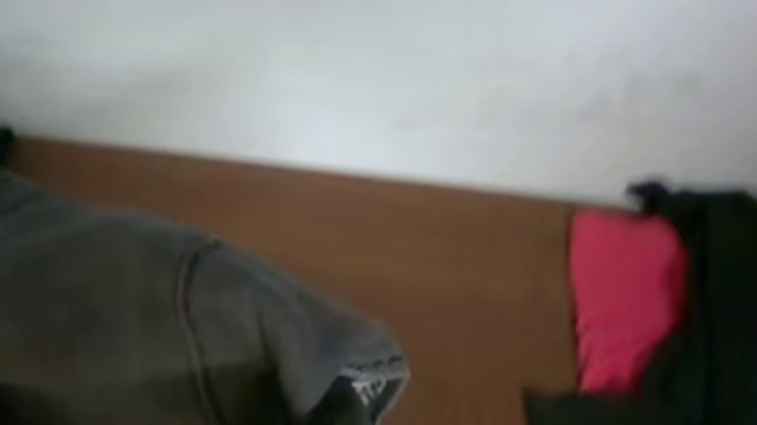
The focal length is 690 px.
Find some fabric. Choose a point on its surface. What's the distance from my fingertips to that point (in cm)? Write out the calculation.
Where the fingertips would meet: pixel (295, 408), depth ≈ 9.5 cm
Fabric: pixel (627, 255), depth ≈ 74.0 cm
Ahead = object depth - fingertip depth = 74.0 - 9.5 = 64.5 cm
Right of the fingertips ≈ 35.6 cm
Down from the fingertips ≈ 7.4 cm
Total distance = sqrt(ahead^2 + right^2 + down^2) = sqrt(64.5^2 + 35.6^2 + 7.4^2) = 74.0 cm
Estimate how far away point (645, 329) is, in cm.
68.2
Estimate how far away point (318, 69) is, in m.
0.772
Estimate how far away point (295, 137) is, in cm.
86.0
